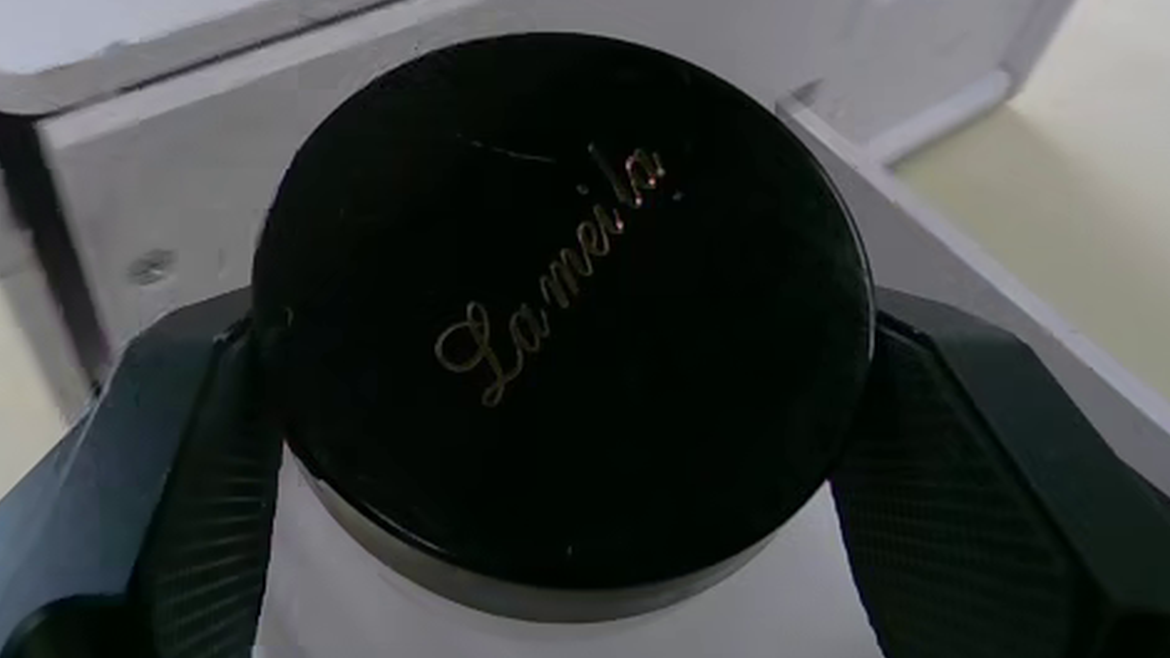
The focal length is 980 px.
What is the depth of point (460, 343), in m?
0.078
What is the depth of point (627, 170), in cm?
8.4
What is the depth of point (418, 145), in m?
0.085
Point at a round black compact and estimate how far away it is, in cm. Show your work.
Pixel: (565, 314)
Opposite edges: (345, 105), (772, 532)
Apparent span = √((772 − 345)² + (532 − 105)²) = 604 px
Real span ≈ 4.9 cm
Depth = focal length × real span / apparent span = 980 × 4.9 / 604 = 8.0 cm
